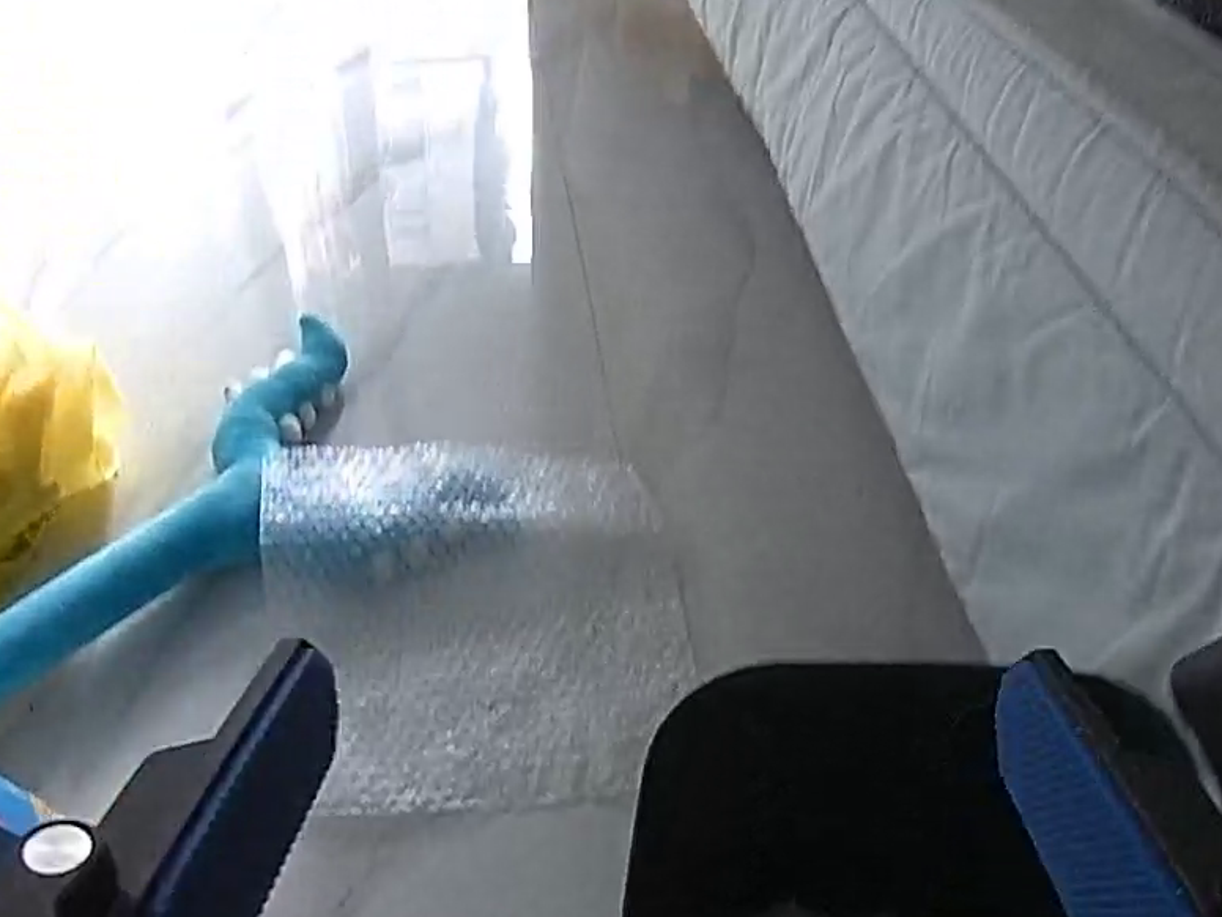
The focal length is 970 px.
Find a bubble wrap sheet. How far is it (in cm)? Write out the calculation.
Pixel: (490, 601)
Endpoints: (299, 634), (682, 613)
Size in pixels = √((682 - 299)² + (634 - 613)²) = 384 px
Physical size ≈ 27.5 cm
Distance from the camera = focal length × physical size / size in pixels = 970 × 27.5 / 384 = 69.5 cm
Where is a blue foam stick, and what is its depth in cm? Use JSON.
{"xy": [210, 530], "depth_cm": 63.5}
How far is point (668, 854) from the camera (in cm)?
29.9
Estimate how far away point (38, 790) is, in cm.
52.0
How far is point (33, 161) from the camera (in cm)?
105.6
